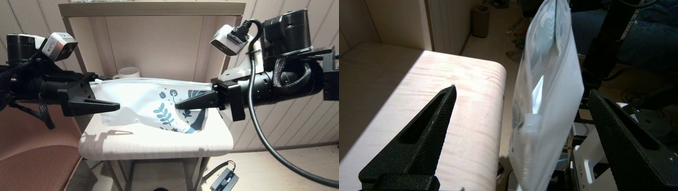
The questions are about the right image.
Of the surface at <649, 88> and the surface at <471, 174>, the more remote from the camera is the surface at <649, 88>.
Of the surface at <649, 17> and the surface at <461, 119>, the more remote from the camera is the surface at <649, 17>.
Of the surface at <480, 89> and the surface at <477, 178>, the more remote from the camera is the surface at <480, 89>.
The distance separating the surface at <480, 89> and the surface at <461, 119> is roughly 9 centimetres.
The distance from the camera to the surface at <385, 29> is 41 centimetres.
